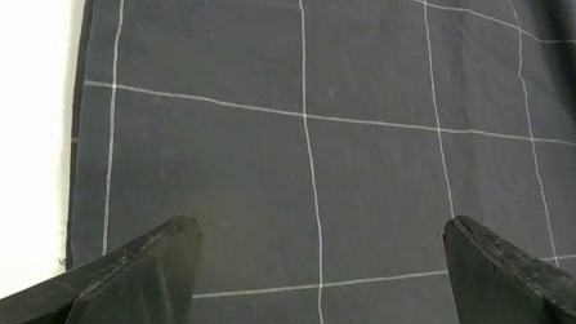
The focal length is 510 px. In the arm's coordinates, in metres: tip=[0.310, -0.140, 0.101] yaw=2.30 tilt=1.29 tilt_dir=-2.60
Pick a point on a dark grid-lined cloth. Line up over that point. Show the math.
Dark grid-lined cloth: pixel (348, 50)
Spot straight below the gripper: (222, 265)
Error right in the image ≈ 0.064 m
Error up in the image ≈ 0.127 m
Image right, in the arm's axes = (cos(yaw), sin(yaw)) = (cos(2.30), sin(2.30)) = (-0.666, 0.746)
Image up, in the arm's axes = (-sin(yaw), cos(yaw)) = (-0.746, -0.666)
Move = error right × image right + error up × image up = 0.064 × (-0.666, 0.746) + 0.127 × (-0.746, -0.666) = (-0.137, -0.037) m
Goal = tip + move = (0.310, -0.140) + (-0.137, -0.037) = (0.173, -0.177) m
Distance to move = √((-0.137)² + (-0.037)²) = 0.142 m
Lined up to begin with (within 0.02 m)? 0.142 ≥ 0.02, so no
